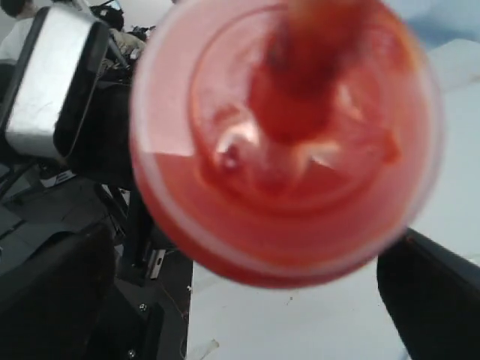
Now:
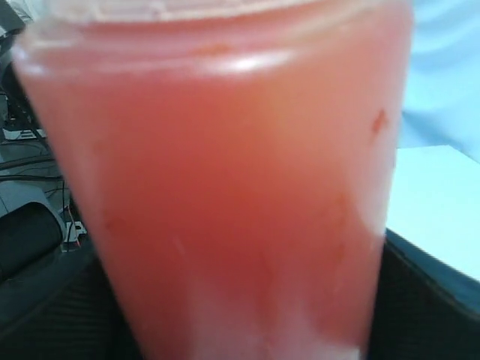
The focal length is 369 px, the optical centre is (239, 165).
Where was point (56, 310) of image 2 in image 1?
on the gripper
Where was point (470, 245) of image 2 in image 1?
out of view
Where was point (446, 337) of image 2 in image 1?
on the gripper
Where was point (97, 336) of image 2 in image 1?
on the gripper
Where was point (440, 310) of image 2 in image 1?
on the gripper
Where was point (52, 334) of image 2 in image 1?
on the gripper
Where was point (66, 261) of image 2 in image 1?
on the gripper
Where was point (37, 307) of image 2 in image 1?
on the gripper
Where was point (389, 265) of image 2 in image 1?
on the gripper
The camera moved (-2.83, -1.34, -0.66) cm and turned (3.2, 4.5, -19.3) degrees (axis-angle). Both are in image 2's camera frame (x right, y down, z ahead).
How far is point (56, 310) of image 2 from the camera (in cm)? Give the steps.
Same point in image 1: it moves with the camera, so can't triangulate
Depth by eye ≈ 6.8 cm
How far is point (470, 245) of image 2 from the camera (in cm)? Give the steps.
Same point in image 1: out of view, so can't triangulate
Depth by eye ≈ 56.9 cm
